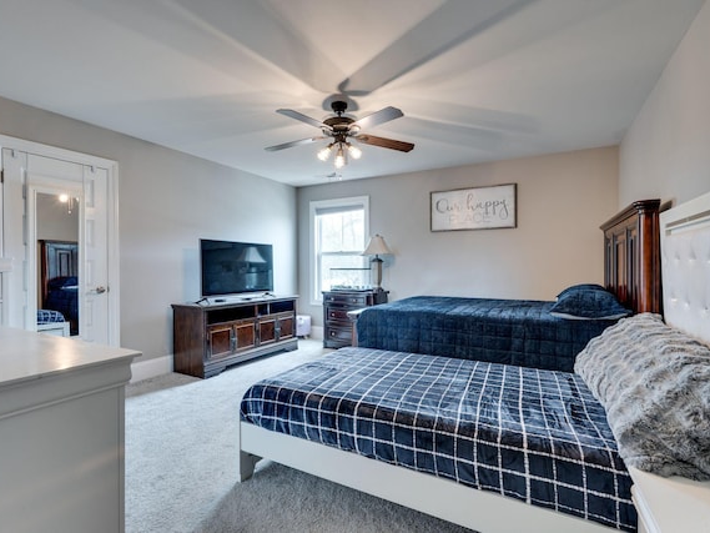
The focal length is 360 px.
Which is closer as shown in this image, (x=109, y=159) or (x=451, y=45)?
(x=451, y=45)

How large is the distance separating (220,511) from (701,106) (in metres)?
3.14

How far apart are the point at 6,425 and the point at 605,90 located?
3.60 m

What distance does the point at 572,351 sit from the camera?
2509 mm

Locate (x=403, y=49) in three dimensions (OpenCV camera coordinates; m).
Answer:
(0.28, -1.26, 2.07)

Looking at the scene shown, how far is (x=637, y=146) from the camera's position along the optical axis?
3.03 metres

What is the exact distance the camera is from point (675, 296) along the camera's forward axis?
1750 mm

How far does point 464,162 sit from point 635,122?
1777 millimetres

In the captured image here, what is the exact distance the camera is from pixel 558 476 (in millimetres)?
1299

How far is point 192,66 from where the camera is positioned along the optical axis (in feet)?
7.59

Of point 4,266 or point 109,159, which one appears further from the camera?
point 109,159

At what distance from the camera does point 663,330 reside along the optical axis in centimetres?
164

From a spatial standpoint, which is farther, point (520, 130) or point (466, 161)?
point (466, 161)

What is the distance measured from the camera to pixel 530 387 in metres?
1.95

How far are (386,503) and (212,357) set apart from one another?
2.64 m

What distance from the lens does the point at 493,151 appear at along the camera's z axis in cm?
402

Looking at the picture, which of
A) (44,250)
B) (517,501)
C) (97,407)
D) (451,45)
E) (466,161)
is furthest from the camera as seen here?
(466,161)

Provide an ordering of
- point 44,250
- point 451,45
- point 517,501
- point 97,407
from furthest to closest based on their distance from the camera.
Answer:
point 44,250 > point 451,45 > point 517,501 > point 97,407

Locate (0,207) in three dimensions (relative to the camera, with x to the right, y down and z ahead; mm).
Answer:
(-2724, -452, 2820)

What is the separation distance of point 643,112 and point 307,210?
14.0 feet

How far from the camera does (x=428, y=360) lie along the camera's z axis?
2539 millimetres

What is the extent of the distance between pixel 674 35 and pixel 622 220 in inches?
49.3

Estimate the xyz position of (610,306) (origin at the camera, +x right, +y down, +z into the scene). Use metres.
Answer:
(1.79, 0.28, 2.48)
